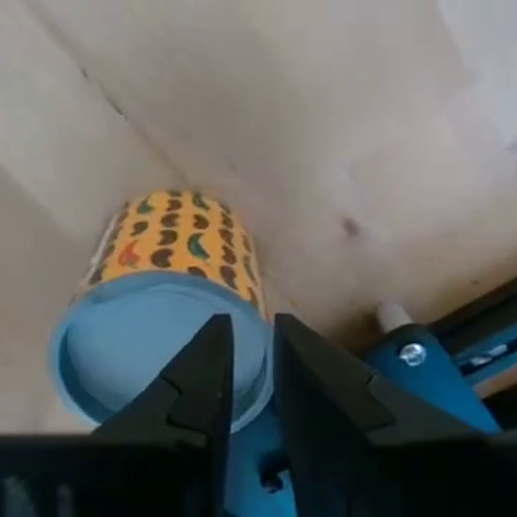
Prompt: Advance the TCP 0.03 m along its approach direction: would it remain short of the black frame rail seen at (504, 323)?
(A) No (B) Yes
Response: B

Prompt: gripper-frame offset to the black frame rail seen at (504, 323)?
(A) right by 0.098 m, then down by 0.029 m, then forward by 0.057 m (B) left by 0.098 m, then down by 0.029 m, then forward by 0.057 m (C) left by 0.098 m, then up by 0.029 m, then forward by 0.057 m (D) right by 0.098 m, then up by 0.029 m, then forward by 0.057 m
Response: A

